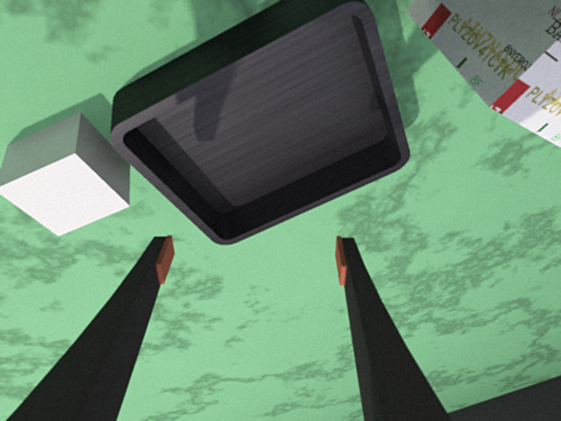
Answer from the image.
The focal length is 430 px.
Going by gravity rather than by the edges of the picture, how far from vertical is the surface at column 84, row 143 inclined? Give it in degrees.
0

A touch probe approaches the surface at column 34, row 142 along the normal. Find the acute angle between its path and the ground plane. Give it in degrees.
0

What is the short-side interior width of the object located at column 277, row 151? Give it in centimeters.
7.1

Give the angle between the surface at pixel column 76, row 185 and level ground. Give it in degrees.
0

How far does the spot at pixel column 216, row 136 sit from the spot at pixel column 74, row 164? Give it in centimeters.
5.2

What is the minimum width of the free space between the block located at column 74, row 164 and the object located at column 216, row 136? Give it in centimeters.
1.0

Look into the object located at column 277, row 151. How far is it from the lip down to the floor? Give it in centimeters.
1.6

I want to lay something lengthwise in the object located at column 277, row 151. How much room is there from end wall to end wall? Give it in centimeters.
8.4

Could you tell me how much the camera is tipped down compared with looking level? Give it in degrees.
40

